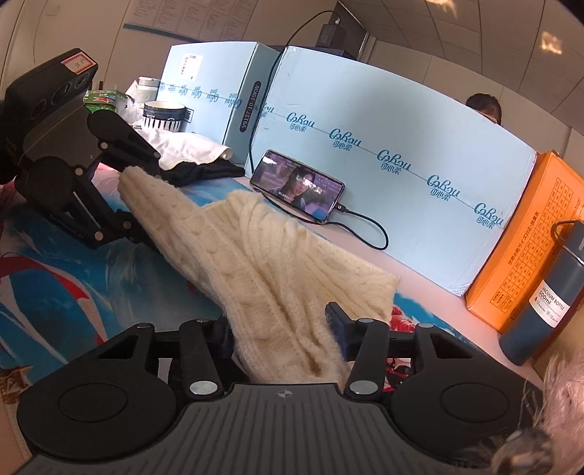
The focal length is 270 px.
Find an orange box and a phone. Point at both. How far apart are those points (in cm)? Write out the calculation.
Orange box: pixel (503, 266), depth ≈ 31.2 cm
Phone: pixel (295, 183), depth ≈ 45.6 cm
Offset in the image plane ≈ 34.3 cm
Depth offset = 45.6 − 31.2 = 14.4 cm
Straight-line distance = √(offset in the image plane² + depth offset²) = √(34.3² + 14.4²) = 37.2 cm
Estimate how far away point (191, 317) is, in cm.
18.7
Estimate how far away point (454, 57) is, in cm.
259.7
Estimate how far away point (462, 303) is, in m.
0.37
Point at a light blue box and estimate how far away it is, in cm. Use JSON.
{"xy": [420, 164], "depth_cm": 36.6}
